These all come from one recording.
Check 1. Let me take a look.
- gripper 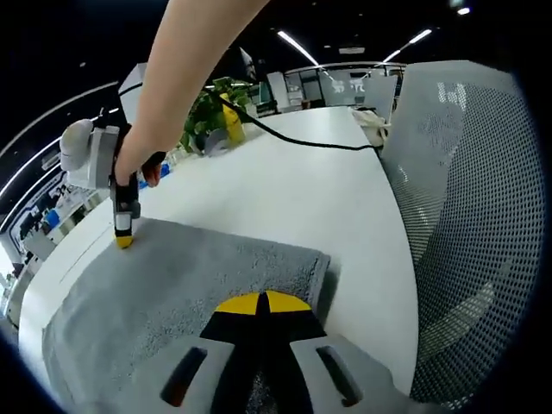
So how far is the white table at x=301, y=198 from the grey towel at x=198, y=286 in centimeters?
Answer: 15.6 centimeters
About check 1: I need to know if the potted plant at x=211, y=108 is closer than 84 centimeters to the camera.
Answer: Yes
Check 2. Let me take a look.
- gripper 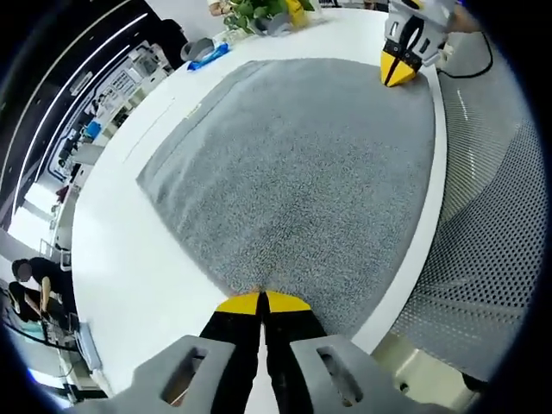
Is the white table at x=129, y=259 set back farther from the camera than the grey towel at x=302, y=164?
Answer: Yes
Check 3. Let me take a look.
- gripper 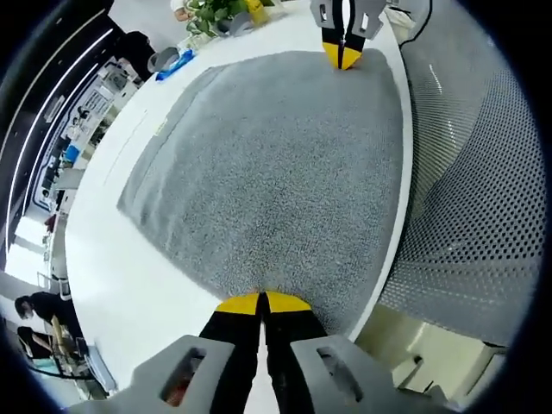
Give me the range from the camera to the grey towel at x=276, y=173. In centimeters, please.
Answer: 15.2 centimeters
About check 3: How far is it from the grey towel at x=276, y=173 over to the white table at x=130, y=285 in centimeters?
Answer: 23.2 centimeters
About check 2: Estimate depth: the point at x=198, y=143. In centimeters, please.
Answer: 22.6 centimeters
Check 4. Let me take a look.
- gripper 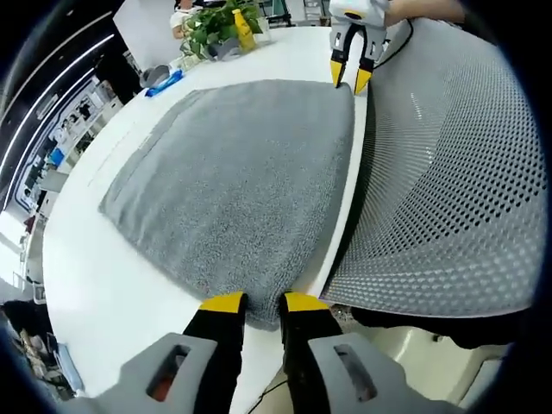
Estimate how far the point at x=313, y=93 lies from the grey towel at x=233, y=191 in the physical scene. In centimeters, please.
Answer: 20.6 centimeters
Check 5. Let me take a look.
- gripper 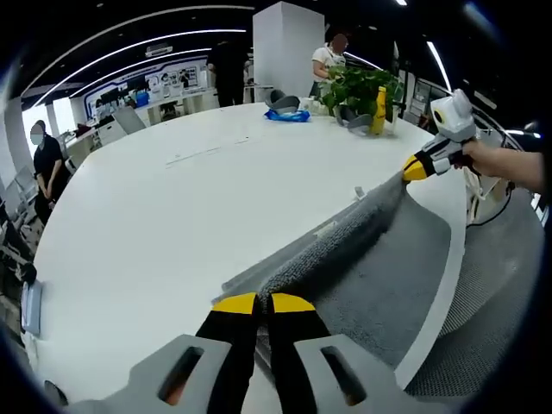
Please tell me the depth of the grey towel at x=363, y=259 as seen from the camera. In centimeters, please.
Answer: 18.3 centimeters
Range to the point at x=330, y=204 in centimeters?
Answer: 27.6 centimeters
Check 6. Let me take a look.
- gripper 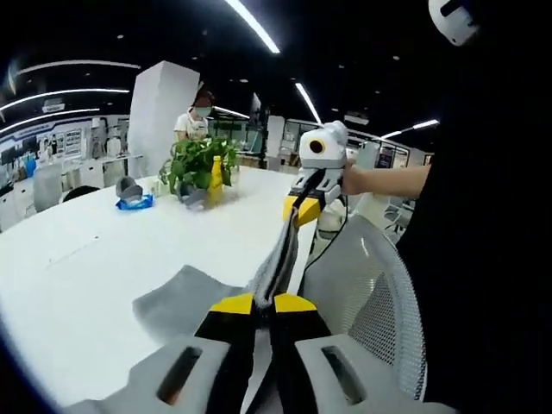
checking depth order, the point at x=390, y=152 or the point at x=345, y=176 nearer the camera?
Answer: The point at x=345, y=176
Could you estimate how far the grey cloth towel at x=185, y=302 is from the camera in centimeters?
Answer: 28.2 centimeters
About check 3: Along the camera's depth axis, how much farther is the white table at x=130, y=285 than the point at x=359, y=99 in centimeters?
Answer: 2.3 centimeters
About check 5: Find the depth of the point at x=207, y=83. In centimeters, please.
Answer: 269.7 centimeters
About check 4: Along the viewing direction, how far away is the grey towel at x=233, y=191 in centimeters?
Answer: 17.2 centimeters
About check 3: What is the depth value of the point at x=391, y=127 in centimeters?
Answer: 13.1 centimeters
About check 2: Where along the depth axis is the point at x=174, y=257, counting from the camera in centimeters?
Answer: 16.3 centimeters
